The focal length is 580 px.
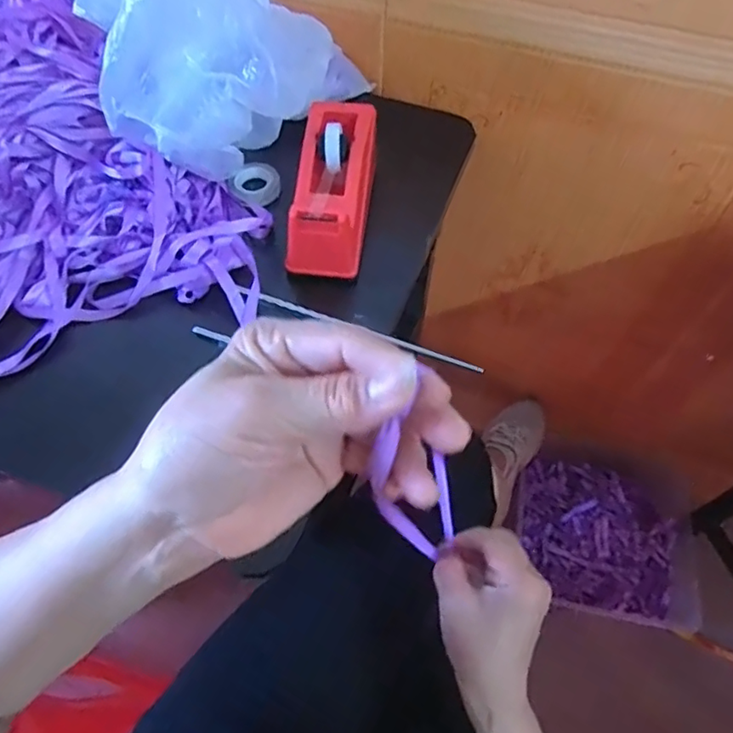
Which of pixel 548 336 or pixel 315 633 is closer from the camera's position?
pixel 315 633

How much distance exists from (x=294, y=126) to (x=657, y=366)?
0.696 meters

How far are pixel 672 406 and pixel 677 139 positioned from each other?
0.530m

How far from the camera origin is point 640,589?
1001 mm

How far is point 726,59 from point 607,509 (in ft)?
2.409

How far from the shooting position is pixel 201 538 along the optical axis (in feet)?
0.705

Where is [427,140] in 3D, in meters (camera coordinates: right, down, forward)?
(0.064, -0.238, 0.607)

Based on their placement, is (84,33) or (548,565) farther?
(548,565)

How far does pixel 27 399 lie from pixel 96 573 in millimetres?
296

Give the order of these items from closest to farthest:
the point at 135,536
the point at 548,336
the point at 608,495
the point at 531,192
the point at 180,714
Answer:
the point at 135,536, the point at 180,714, the point at 531,192, the point at 548,336, the point at 608,495

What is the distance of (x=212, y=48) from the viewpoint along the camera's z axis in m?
0.449

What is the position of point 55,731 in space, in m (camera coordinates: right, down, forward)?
(-0.319, 0.375, 0.592)

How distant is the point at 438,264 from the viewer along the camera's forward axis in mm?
797

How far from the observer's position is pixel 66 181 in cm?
51.0

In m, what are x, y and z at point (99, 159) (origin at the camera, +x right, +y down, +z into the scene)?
(-0.236, -0.183, 0.510)

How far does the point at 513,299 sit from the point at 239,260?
50.9 centimetres

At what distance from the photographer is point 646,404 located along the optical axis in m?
0.997

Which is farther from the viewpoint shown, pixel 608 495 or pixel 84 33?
pixel 608 495

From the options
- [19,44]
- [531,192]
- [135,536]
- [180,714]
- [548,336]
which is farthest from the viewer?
[548,336]

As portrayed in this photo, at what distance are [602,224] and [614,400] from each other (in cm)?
42.0

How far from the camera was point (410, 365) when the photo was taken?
0.194m

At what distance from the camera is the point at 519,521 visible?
3.374 ft

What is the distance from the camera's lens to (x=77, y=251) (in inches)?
18.94
